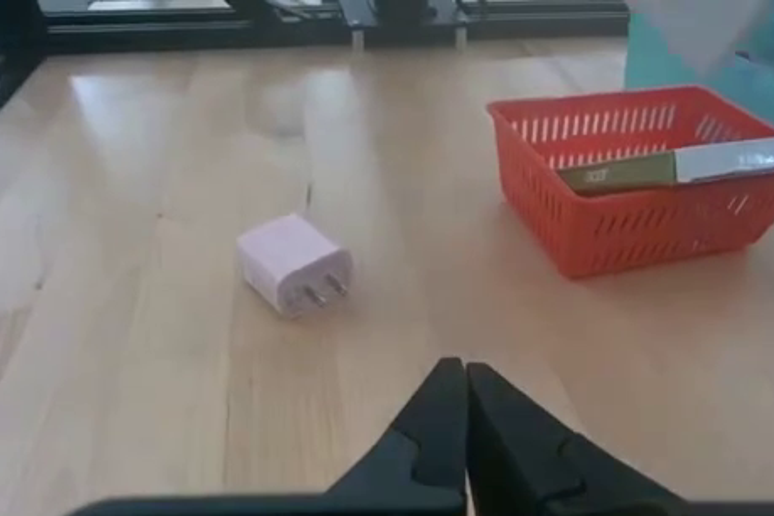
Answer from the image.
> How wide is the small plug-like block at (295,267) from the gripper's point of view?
4.8 centimetres.
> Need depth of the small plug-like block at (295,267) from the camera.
24.6 centimetres.
